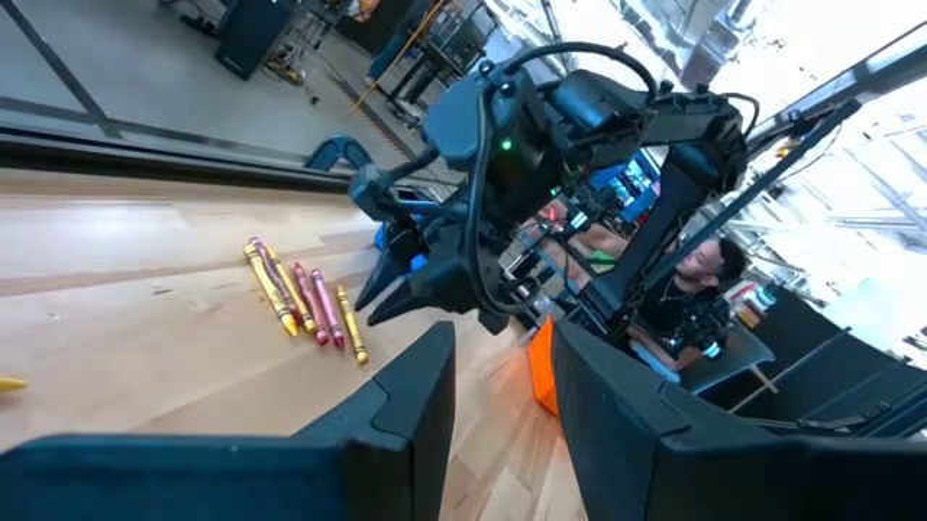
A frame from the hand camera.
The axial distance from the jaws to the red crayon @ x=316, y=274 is 12 inches.
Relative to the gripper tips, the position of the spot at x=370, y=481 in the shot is lower.
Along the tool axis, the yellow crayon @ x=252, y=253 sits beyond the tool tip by 10 inches.
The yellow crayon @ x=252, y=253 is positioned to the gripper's left.
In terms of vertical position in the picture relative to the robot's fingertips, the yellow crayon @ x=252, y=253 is further up.
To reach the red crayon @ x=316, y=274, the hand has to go left.
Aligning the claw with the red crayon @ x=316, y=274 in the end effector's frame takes 6 inches to the left and 4 inches down.
